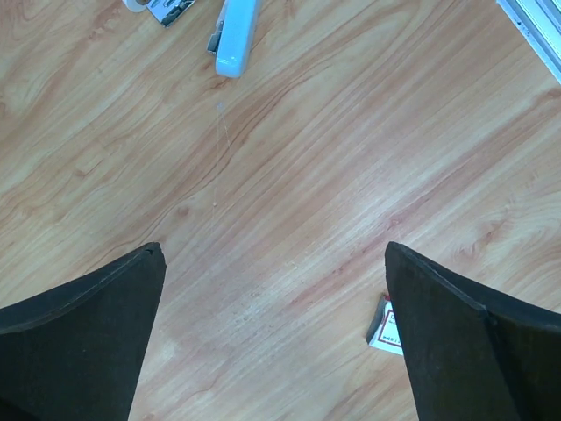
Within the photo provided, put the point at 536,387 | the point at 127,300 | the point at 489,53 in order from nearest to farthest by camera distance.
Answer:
the point at 536,387 → the point at 127,300 → the point at 489,53

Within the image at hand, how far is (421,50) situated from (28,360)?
27.9cm

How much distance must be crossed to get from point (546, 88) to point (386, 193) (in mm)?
132

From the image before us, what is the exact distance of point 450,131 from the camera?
0.890ft

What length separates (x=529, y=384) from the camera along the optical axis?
0.215 feet

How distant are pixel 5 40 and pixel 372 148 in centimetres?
27.8

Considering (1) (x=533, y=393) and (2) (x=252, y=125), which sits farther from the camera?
(2) (x=252, y=125)

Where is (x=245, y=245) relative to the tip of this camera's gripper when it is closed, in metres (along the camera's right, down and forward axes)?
(-0.018, 0.009, 0.141)

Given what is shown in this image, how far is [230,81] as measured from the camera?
0.27m

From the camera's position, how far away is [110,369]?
103mm

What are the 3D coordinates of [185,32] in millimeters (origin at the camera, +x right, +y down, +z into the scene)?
(-68, -126, 264)

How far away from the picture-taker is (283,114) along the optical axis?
10.71 inches

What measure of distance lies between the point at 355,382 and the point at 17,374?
28.7cm

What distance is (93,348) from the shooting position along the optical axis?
3.68 inches

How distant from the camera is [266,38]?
263 millimetres

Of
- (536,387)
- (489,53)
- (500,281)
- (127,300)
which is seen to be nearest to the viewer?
(536,387)

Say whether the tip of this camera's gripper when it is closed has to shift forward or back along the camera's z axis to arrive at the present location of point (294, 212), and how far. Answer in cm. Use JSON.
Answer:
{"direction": "forward", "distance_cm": 13.5}

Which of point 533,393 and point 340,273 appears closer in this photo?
point 533,393

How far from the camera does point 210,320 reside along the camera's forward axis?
0.30 metres

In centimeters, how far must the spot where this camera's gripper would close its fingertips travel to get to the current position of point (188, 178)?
15.1

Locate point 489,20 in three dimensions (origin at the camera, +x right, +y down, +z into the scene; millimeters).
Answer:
(144, -131, 258)

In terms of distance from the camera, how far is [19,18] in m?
0.27

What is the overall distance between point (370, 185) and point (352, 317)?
0.10m

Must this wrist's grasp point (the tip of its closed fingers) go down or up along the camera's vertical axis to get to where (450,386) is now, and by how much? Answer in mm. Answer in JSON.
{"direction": "down", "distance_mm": 27}

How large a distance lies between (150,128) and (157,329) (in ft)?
0.52

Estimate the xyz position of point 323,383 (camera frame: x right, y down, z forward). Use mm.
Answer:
(35, 142, 309)

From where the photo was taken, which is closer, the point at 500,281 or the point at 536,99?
the point at 536,99
